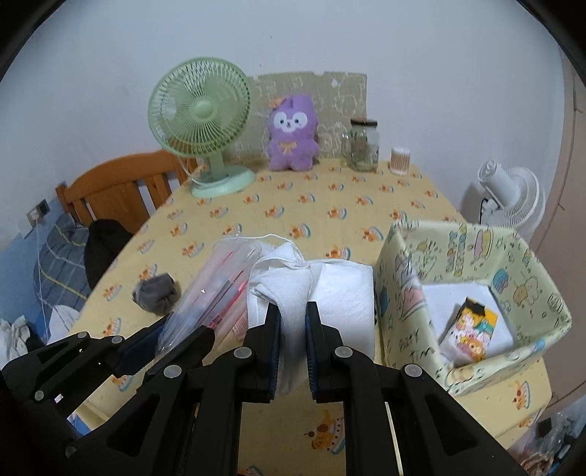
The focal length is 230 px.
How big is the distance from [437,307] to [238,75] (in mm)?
510

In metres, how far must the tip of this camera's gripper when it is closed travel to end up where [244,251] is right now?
0.052

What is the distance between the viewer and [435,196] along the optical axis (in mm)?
444

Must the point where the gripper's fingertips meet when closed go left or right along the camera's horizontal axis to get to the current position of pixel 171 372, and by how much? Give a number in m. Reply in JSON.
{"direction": "left", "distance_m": 0.043}

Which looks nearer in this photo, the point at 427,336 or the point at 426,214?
the point at 427,336

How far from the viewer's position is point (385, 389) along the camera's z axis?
63 mm

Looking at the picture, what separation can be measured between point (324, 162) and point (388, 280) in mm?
515

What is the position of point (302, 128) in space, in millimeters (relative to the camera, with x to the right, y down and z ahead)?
(30, -319, 521)

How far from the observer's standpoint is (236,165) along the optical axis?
25.49 inches

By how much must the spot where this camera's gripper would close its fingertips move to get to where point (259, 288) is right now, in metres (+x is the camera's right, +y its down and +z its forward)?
(-0.017, -0.018, -0.019)

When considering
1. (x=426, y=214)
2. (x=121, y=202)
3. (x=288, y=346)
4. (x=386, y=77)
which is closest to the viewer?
(x=288, y=346)

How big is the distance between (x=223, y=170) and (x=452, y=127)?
0.738 meters

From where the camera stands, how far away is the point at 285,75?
49.7 centimetres

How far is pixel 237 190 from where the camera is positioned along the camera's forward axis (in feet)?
1.676

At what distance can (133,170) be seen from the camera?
66.3 cm

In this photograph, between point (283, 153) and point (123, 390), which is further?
point (283, 153)

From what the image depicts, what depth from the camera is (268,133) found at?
0.619 m

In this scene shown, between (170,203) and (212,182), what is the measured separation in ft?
0.399

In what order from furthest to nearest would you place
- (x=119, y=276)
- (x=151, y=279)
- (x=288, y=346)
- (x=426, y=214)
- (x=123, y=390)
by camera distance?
(x=426, y=214) > (x=119, y=276) > (x=151, y=279) > (x=123, y=390) > (x=288, y=346)

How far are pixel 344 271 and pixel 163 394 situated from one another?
11.6 cm

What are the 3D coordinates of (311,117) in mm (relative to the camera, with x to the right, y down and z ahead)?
(53, -357, 520)

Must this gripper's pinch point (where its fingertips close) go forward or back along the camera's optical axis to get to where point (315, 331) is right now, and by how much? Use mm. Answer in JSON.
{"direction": "back", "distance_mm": 38}

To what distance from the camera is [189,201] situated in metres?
0.497

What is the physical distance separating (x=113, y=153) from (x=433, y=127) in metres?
1.172

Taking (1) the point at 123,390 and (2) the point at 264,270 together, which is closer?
(2) the point at 264,270

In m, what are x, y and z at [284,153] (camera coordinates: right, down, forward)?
(-0.019, -0.258, 0.549)

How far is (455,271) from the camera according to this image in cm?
22.0
